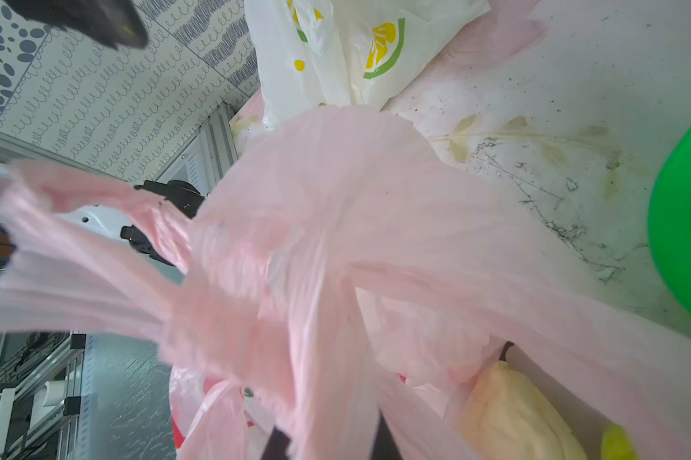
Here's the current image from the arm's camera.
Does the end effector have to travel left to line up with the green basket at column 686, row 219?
no
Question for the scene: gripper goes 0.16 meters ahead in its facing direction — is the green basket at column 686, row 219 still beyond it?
no
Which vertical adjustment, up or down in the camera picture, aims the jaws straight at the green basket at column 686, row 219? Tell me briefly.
Needs to go up.
